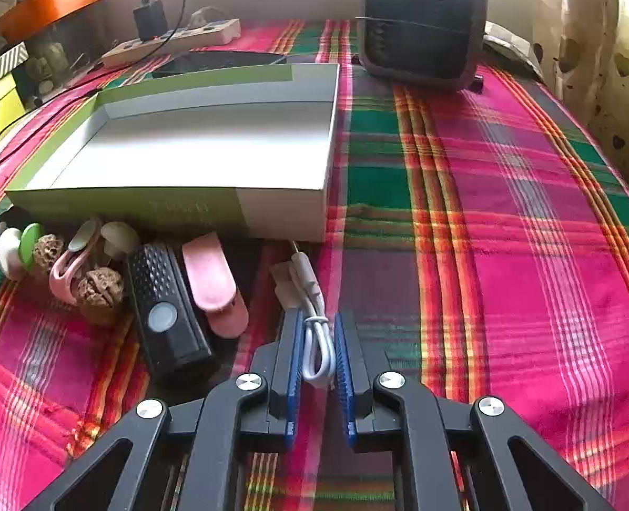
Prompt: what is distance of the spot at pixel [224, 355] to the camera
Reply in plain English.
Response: It's 5.1 inches away.

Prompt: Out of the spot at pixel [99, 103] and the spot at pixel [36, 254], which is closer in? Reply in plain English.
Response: It's the spot at pixel [36, 254].

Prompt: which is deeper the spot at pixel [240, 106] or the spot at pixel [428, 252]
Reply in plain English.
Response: I think the spot at pixel [240, 106].

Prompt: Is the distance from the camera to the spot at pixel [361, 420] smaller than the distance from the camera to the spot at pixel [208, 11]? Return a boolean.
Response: True

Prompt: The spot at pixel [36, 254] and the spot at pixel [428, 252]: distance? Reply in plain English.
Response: I'd say 8.4 inches.

